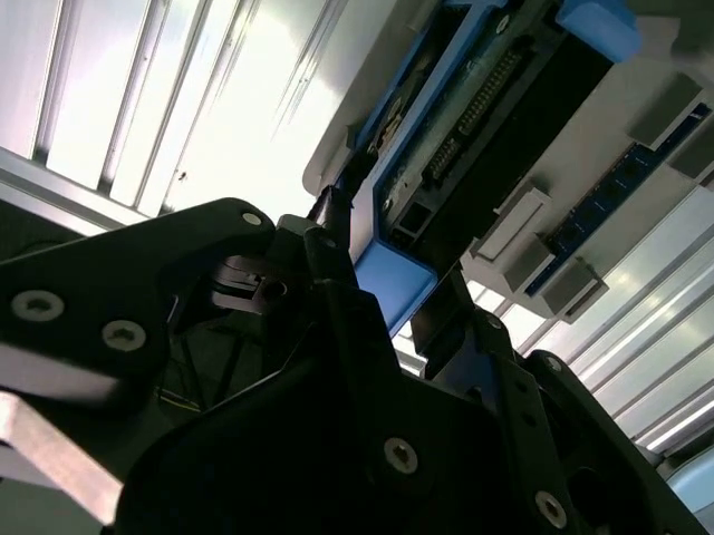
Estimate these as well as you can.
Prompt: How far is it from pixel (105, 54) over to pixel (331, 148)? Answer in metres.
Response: Roughly 0.134 metres in a straight line.

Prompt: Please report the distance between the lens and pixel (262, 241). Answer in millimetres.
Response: 105 millimetres or so.

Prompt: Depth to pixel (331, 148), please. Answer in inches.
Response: 10.3 inches, roughly.

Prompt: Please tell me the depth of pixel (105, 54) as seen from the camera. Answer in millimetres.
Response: That's 241 millimetres.

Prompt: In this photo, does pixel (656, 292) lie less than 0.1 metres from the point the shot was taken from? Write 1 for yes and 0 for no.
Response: 0

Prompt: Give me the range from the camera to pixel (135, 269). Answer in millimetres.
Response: Depth: 76 millimetres.

